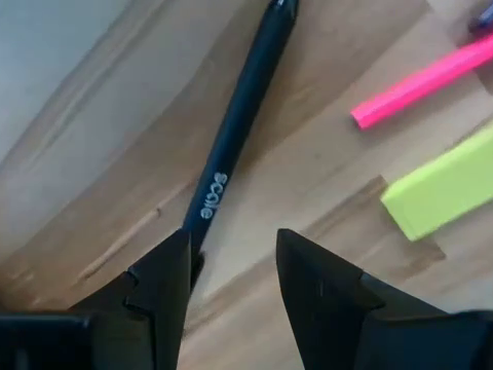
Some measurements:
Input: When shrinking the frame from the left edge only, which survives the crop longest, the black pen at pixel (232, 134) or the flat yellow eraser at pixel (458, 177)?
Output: The flat yellow eraser
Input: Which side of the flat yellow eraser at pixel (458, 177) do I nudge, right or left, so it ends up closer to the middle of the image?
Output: Right
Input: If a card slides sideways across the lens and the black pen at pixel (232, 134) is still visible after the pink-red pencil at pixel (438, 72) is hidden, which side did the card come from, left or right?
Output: Right
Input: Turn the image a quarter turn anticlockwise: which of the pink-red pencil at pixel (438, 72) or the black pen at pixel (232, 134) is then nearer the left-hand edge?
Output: The pink-red pencil
